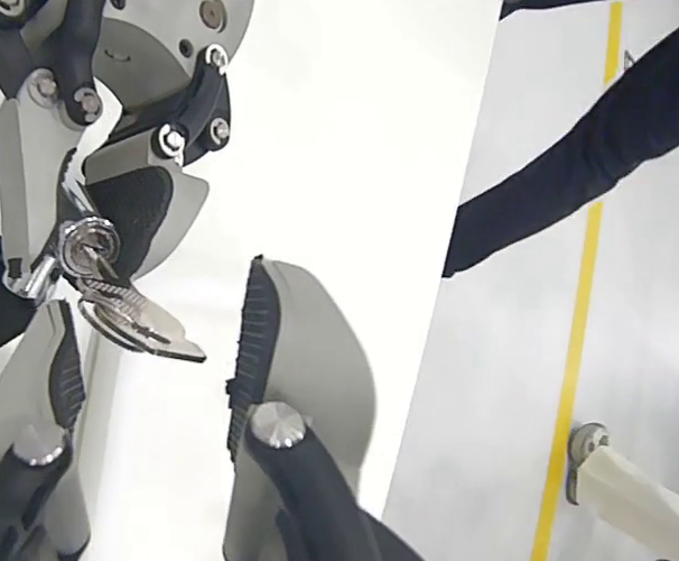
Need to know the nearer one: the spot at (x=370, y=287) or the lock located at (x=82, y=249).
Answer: The lock located at (x=82, y=249) is the nearer one.
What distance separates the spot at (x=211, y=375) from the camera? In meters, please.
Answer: It's roughly 0.317 meters from the lens.
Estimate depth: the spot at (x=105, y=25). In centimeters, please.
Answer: Roughly 14.2 centimeters.
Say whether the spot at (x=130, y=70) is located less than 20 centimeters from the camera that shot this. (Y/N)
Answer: Y.
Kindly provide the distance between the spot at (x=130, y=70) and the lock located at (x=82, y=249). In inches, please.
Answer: roughly 2.5 inches
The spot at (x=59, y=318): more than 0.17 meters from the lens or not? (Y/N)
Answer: N.
